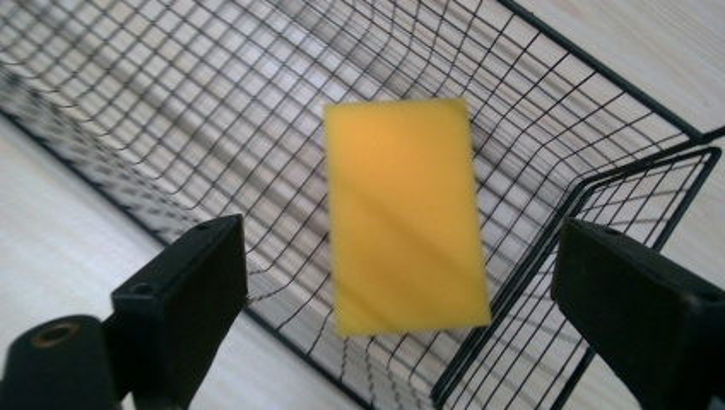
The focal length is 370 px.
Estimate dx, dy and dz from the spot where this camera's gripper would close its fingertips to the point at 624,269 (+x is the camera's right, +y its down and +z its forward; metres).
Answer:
(0.042, 0.006, -0.041)

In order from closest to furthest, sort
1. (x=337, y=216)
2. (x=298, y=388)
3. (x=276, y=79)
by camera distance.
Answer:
(x=337, y=216) → (x=298, y=388) → (x=276, y=79)

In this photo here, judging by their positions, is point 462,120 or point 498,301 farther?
point 498,301

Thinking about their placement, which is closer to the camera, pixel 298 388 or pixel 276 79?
pixel 298 388

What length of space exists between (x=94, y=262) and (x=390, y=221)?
0.522ft

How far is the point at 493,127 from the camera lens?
0.688 ft

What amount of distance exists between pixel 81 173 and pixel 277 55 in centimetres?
12.5

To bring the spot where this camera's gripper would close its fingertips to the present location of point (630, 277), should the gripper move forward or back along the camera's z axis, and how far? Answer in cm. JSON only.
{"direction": "back", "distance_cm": 4.2}

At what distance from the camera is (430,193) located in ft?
0.548

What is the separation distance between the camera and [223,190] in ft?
0.661

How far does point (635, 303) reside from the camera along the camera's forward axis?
0.069 meters

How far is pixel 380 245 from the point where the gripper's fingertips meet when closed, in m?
0.052

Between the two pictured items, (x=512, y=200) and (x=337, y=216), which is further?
(x=512, y=200)

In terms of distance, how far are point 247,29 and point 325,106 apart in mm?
83

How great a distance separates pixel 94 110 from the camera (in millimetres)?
207

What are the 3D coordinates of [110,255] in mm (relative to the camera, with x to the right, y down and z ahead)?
(-134, 27, 196)

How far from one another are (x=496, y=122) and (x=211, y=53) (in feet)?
0.549

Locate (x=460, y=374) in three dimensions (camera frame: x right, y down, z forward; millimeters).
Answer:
(50, 87, 189)

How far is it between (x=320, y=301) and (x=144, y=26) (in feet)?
0.615

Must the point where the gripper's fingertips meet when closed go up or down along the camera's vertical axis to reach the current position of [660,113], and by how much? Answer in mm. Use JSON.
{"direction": "up", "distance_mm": 40}

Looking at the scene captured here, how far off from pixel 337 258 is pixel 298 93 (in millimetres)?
102

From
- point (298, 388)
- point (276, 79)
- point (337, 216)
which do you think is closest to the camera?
point (337, 216)

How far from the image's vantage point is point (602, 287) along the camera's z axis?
77 mm

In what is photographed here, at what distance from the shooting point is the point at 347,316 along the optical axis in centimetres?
15.9

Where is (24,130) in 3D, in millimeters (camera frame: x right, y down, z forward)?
(-115, -25, 126)

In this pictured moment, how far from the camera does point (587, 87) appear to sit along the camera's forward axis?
21.3 cm

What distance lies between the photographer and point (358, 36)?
8.45 inches
